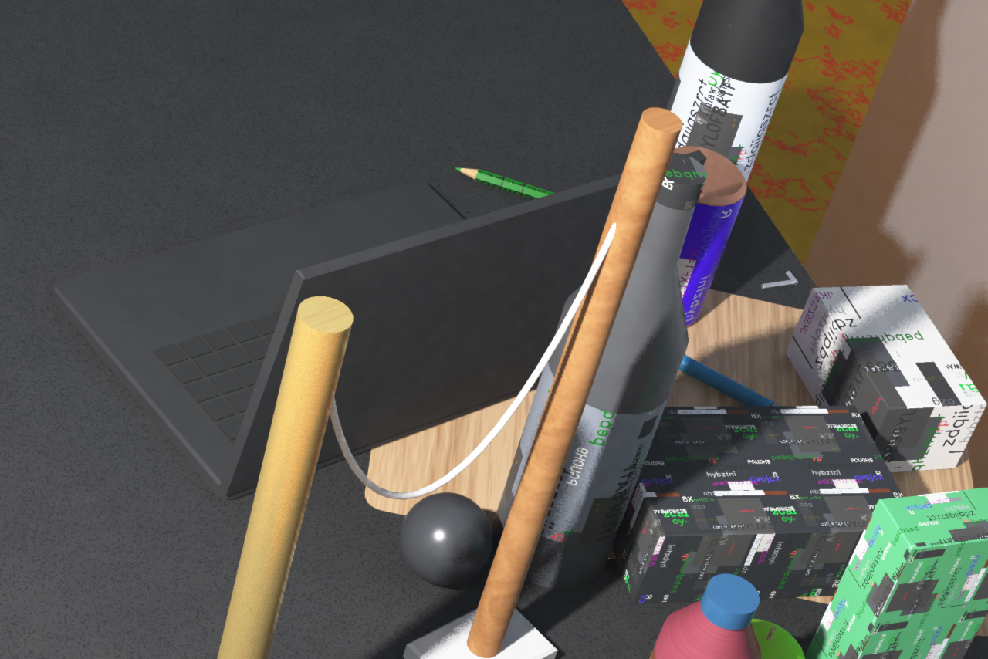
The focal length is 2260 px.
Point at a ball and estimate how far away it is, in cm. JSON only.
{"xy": [445, 539], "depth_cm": 135.1}
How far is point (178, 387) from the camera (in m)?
1.45
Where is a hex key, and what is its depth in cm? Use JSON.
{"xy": [782, 282], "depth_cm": 170.8}
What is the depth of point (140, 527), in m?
1.37
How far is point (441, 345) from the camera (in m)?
1.42
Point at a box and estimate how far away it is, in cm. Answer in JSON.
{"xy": [888, 373], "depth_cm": 155.1}
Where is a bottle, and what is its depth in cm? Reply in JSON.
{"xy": [614, 400], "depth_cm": 130.9}
